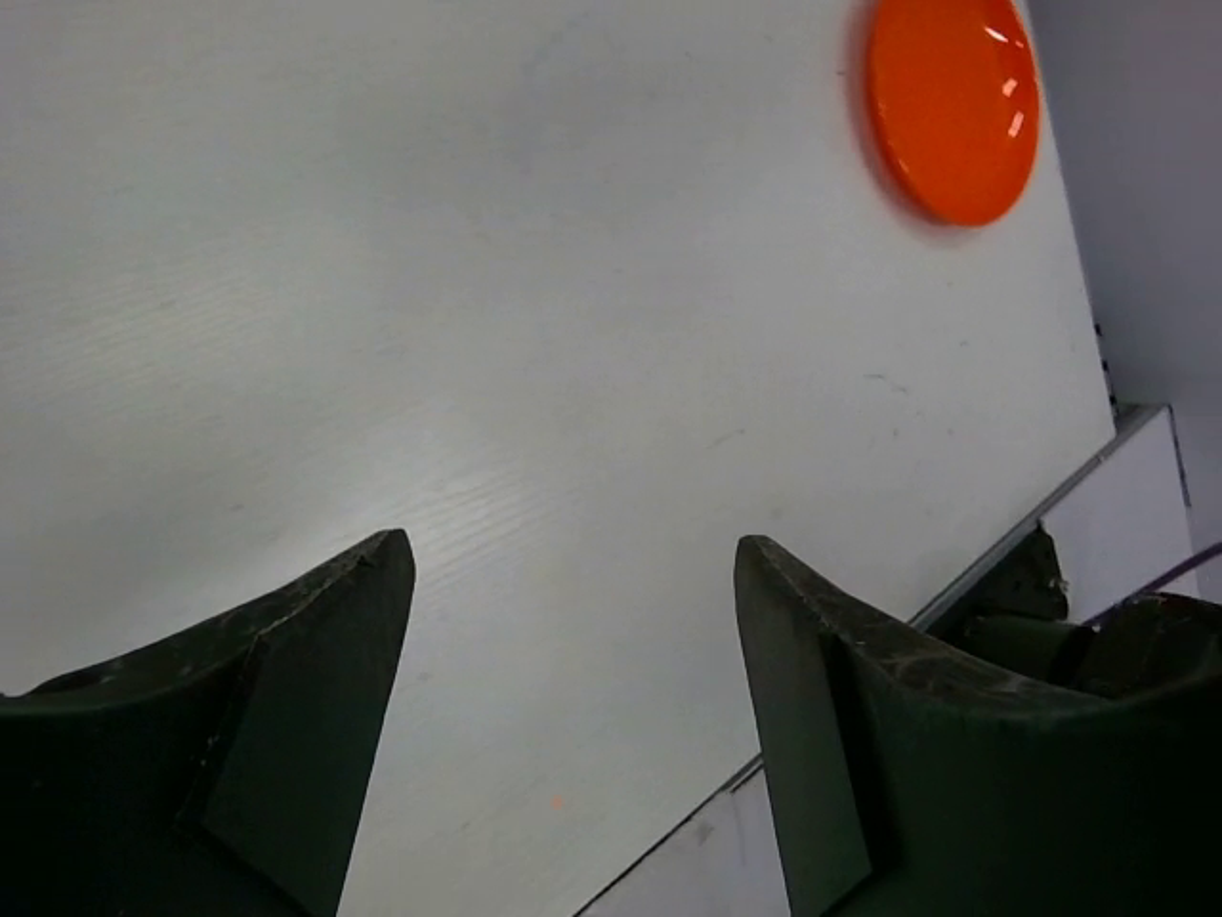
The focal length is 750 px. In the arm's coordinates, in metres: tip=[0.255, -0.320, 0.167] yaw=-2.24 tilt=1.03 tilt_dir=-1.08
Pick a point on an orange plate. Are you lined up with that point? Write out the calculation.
Orange plate: at (951, 94)
Spot straight below the gripper: (364, 517)
Gap right in the picture ≈ 0.325 m
Gap up in the picture ≈ 0.235 m
Picture right, in the arm's axes = (cos(yaw), sin(yaw)) = (cos(-2.24), sin(-2.24)) = (-0.620, -0.784)
Picture up, in the arm's axes = (-sin(yaw), cos(yaw)) = (0.784, -0.620)
Move = gap right * picture right + gap up * picture up = 0.325 * (-0.620, -0.784) + 0.235 * (0.784, -0.620) = (-0.017, -0.401) m
Target = tip + move = (0.255, -0.320) + (-0.017, -0.401) = (0.238, -0.721) m
Distance to move = sqrt((-0.017)^2 + (-0.401)^2) = 0.401 m
Lined up (within 0.02 m)? 0.401 >= 0.02, so no
